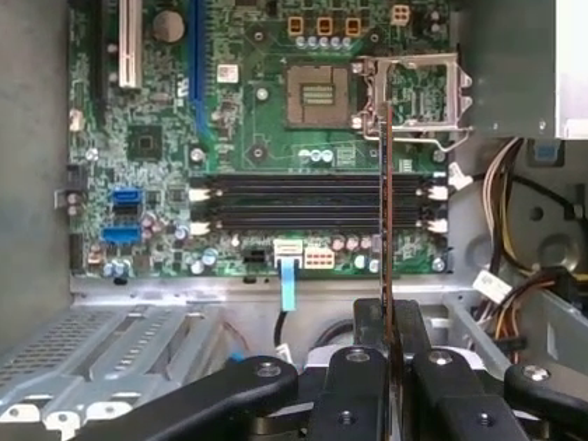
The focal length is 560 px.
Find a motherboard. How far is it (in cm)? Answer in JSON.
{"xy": [242, 42], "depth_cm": 35.5}
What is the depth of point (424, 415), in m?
0.100
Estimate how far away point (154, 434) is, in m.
0.085
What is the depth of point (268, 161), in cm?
35.8
